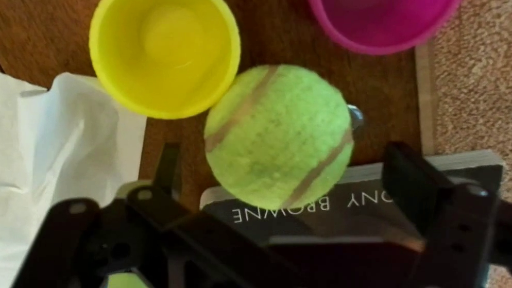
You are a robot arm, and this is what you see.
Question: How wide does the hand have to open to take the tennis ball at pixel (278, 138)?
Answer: 57 mm

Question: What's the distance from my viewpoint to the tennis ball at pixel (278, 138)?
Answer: 138 mm

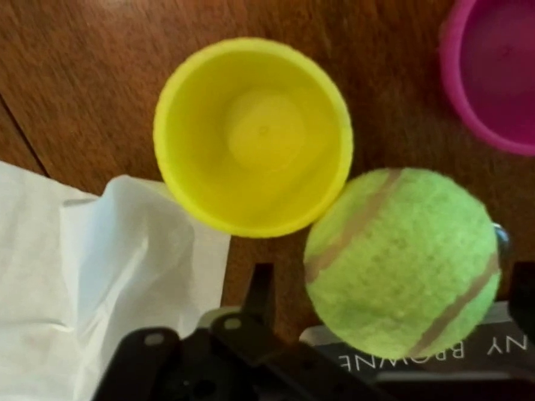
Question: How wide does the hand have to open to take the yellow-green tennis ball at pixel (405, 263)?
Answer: 56 mm

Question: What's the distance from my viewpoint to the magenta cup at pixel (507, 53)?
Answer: 152 mm

